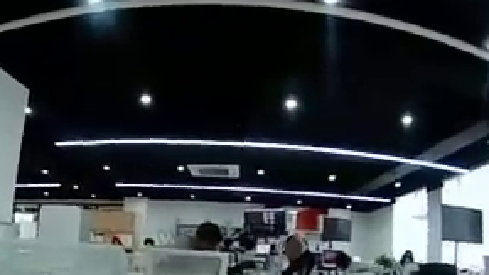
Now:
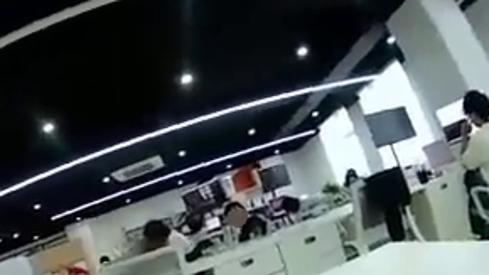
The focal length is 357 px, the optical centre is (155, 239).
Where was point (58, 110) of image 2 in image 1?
[158, 87]
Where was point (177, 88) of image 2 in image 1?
[279, 109]
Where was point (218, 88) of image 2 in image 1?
[316, 124]
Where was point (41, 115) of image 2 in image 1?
[141, 85]
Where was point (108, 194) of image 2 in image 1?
[177, 183]
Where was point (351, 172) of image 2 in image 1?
[409, 254]
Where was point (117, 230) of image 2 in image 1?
[172, 219]
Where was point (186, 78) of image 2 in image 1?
[290, 103]
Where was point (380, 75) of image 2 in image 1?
[470, 171]
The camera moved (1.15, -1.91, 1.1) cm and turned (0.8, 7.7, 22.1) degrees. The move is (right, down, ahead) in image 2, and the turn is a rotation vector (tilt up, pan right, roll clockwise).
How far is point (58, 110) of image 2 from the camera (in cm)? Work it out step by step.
Match in image 1: (158, 87)
Lens distortion: too large to triangulate
Depth by eye ≈ 364.6 cm
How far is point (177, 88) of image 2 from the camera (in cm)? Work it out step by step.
Match in image 1: (279, 109)
Lens distortion: too large to triangulate
Depth by eye ≈ 398.3 cm
